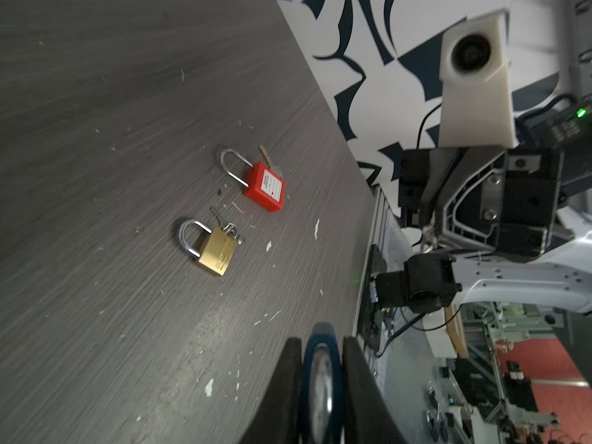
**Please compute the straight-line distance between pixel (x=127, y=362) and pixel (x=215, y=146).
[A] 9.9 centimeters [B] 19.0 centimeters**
B

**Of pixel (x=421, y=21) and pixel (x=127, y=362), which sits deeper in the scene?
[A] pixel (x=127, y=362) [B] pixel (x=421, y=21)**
B

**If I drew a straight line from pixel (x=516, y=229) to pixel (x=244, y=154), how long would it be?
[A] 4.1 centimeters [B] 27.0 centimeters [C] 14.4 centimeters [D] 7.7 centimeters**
B

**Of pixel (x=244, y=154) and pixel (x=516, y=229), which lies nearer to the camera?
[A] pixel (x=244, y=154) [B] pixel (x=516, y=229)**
B

